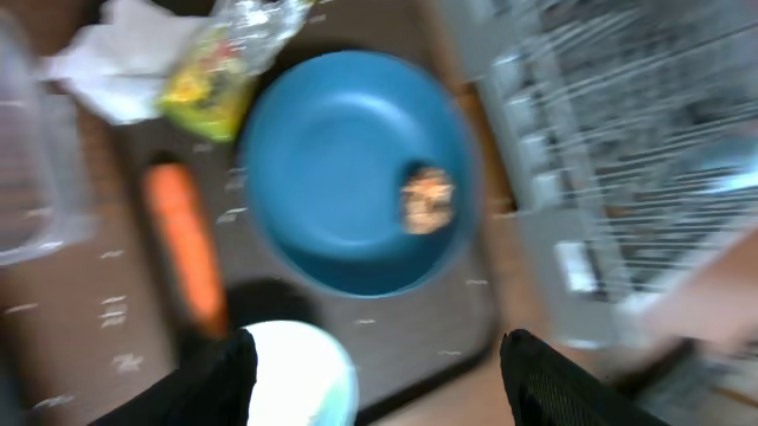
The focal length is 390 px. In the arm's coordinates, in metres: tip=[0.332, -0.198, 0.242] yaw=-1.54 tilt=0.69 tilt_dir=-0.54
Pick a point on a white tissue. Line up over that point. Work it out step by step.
White tissue: at (113, 71)
Where the gripper would land: (259, 282)
Gap right in the image ≈ -0.108 m
Gap up in the image ≈ 0.149 m
Image right, in the arm's axes = (cos(yaw), sin(yaw)) = (cos(-1.54), sin(-1.54)) = (0.031, -1.000)
Image up, in the arm's axes = (-sin(yaw), cos(yaw)) = (1.000, 0.031)
Move = gap right × image right + gap up × image up = -0.108 × (0.031, -1.000) + 0.149 × (1.000, 0.031) = (0.146, 0.113) m
New position = tip + move = (0.332, -0.198) + (0.146, 0.113) = (0.478, -0.085) m
Distance to move = √(0.146² + 0.113²) = 0.185 m
Lined up already (within 0.02 m)? 0.185 ≥ 0.02, so no
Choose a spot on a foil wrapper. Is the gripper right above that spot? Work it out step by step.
Foil wrapper: at (225, 59)
Where the gripper would land: (259, 282)
Gap right in the image ≈ -0.037 m
Gap up in the image ≈ 0.177 m
Image right, in the arm's axes = (cos(yaw), sin(yaw)) = (cos(-1.54), sin(-1.54)) = (0.031, -1.000)
Image up, in the arm's axes = (-sin(yaw), cos(yaw)) = (1.000, 0.031)
Move = gap right × image right + gap up × image up = -0.037 × (0.031, -1.000) + 0.177 × (1.000, 0.031) = (0.176, 0.042) m
New position = tip + move = (0.332, -0.198) + (0.176, 0.042) = (0.508, -0.156) m
Distance to move = √(0.176² + 0.042²) = 0.181 m
Lined up (within 0.02 m)? 0.181 ≥ 0.02, so no
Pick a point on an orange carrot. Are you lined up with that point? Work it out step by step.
Orange carrot: at (190, 241)
Where the gripper would land: (259, 282)
Gap right in the image ≈ -0.053 m
Gap up in the image ≈ 0.032 m
Image right, in the arm's axes = (cos(yaw), sin(yaw)) = (cos(-1.54), sin(-1.54)) = (0.031, -1.000)
Image up, in the arm's axes = (-sin(yaw), cos(yaw)) = (1.000, 0.031)
Move = gap right × image right + gap up × image up = -0.053 × (0.031, -1.000) + 0.032 × (1.000, 0.031) = (0.030, 0.054) m
New position = tip + move = (0.332, -0.198) + (0.030, 0.054) = (0.362, -0.144) m
Distance to move = √(0.030² + 0.054²) = 0.062 m
Lined up (within 0.02 m)? 0.062 ≥ 0.02, so no
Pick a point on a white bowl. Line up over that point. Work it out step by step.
White bowl: at (301, 379)
Where the gripper would land: (259, 282)
Gap right in the image ≈ 0.035 m
Gap up in the image ≈ -0.079 m
Image right, in the arm's axes = (cos(yaw), sin(yaw)) = (cos(-1.54), sin(-1.54)) = (0.031, -1.000)
Image up, in the arm's axes = (-sin(yaw), cos(yaw)) = (1.000, 0.031)
Move = gap right × image right + gap up × image up = 0.035 × (0.031, -1.000) + (-0.079) × (1.000, 0.031) = (-0.078, -0.037) m
New position = tip + move = (0.332, -0.198) + (-0.078, -0.037) = (0.254, -0.235) m
Distance to move = √((-0.078)² + (-0.037)²) = 0.086 m
Lined up already (within 0.02 m)? 0.086 ≥ 0.02, so no
